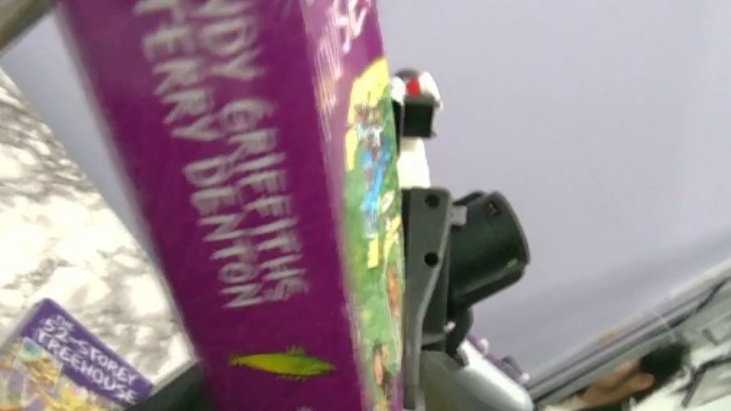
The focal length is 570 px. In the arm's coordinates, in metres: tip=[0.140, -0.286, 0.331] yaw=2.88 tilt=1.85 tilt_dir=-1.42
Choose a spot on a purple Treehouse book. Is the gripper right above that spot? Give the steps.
Purple Treehouse book: at (235, 68)
Spot straight below the gripper: below the image
Gap right in the image ~ -0.063 m
Gap up in the image ~ -0.063 m (measured in the arm's xy plane; from this camera angle, the point appears above the landing spot)
Image right, in the arm's axes = (cos(yaw), sin(yaw)) = (cos(2.88), sin(2.88)) = (-0.966, 0.259)
Image up, in the arm's axes = (-sin(yaw), cos(yaw)) = (-0.259, -0.966)
Move = gap right * image right + gap up * image up = -0.063 * (-0.966, 0.259) + (-0.063) * (-0.259, -0.966) = (0.077, 0.045) m
Goal = tip + move = (0.140, -0.286) + (0.077, 0.045) = (0.217, -0.241) m
Length of the move = sqrt(0.077**2 + 0.045**2) = 0.089 m
Lined up (within 0.02 m)? 0.089 >= 0.02, so no
